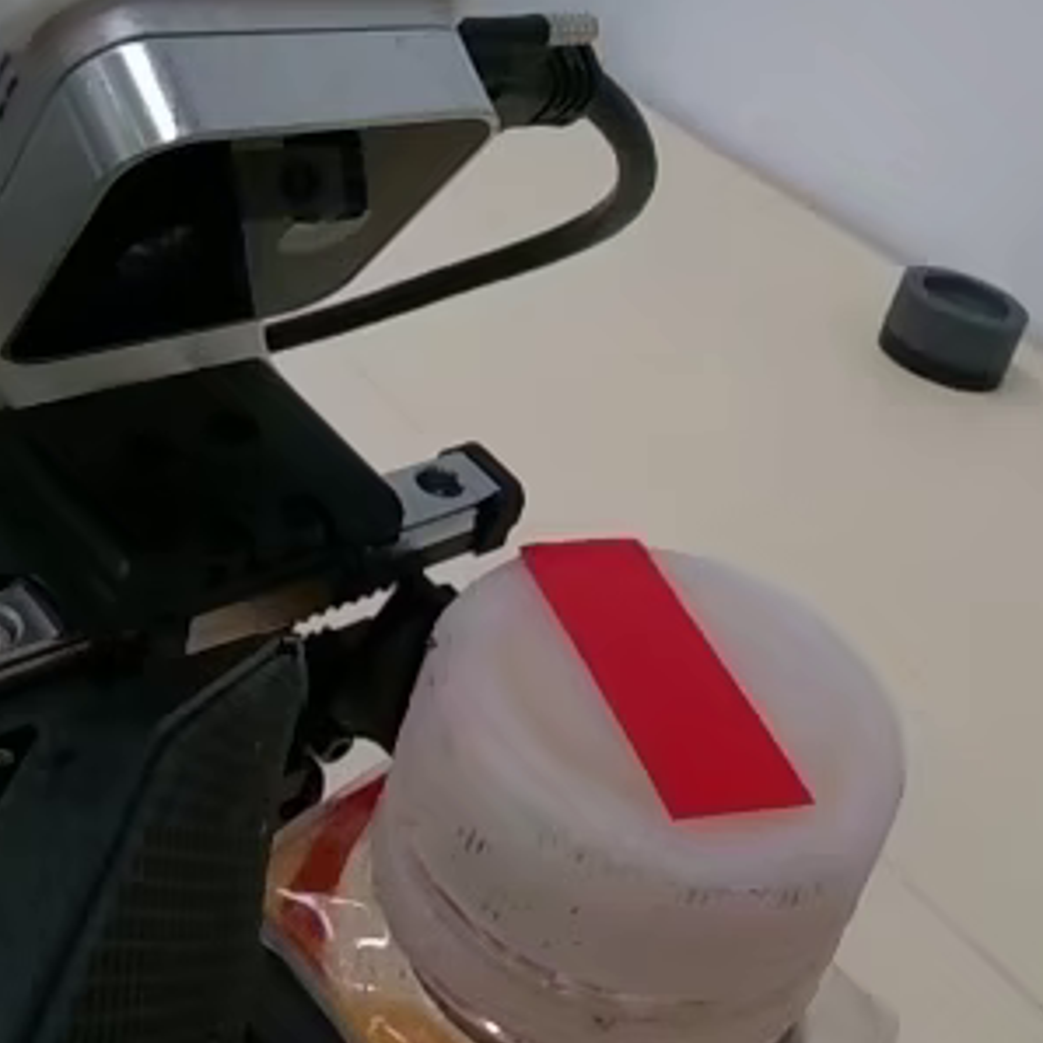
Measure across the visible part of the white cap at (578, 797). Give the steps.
Physical span ~ 3.8 cm
Edges: (400, 735), (859, 897)
Span in the image = sqrt((859 - 400)**2 + (897 - 735)**2) = 487 px
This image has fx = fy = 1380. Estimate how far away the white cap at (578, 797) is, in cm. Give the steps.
Depth = focal length * physical span / span in the image = 1380 * 3.8 / 487 = 10.8 cm
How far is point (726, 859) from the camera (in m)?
0.099
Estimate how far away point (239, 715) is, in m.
0.088
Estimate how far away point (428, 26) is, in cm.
12.7
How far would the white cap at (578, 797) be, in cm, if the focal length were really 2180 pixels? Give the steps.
Depth = focal length * physical span / span in the image = 2180 * 3.8 / 487 = 17.0 cm
